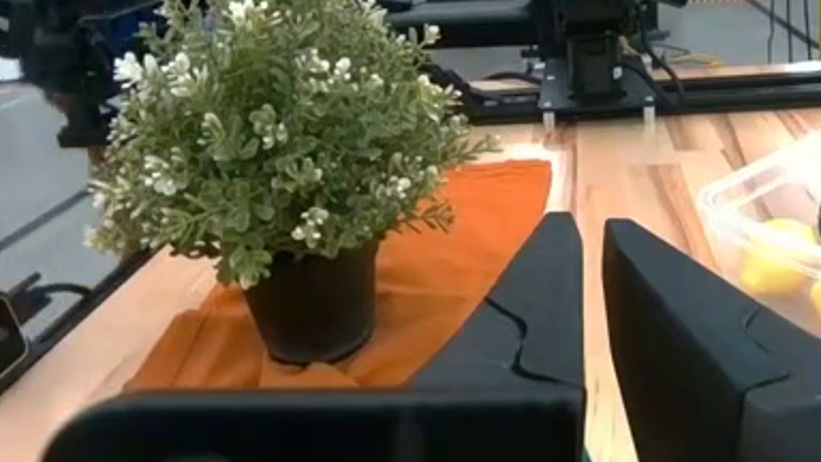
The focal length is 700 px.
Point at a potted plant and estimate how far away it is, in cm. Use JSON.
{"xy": [289, 135], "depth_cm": 30.0}
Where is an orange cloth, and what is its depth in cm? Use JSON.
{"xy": [441, 268], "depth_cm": 48.1}
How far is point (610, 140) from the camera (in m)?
0.702
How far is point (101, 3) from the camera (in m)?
0.756
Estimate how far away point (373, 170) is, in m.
0.330
